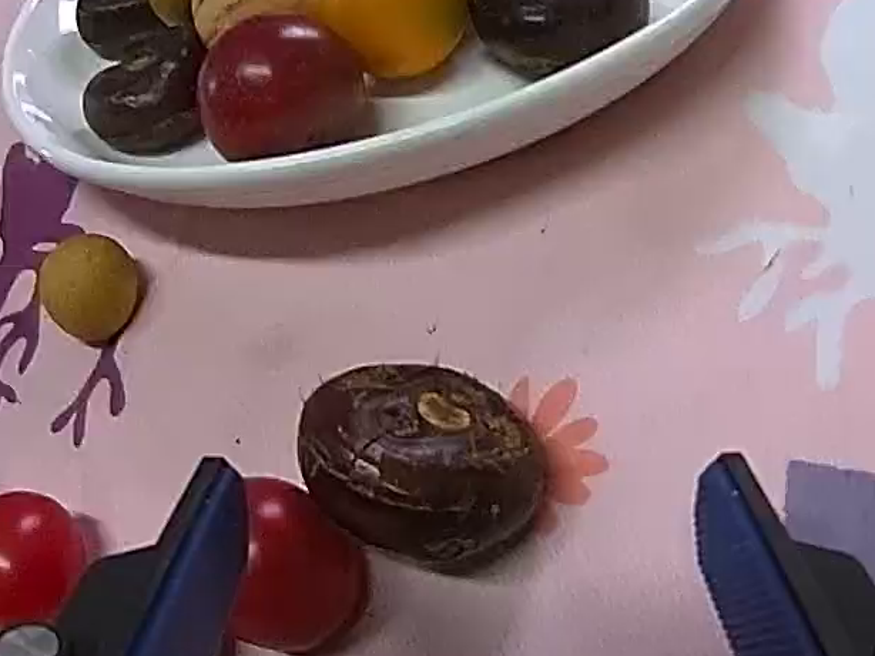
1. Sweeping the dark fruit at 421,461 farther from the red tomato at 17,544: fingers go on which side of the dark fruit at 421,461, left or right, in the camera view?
Left
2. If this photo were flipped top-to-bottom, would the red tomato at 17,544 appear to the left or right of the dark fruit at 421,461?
Left
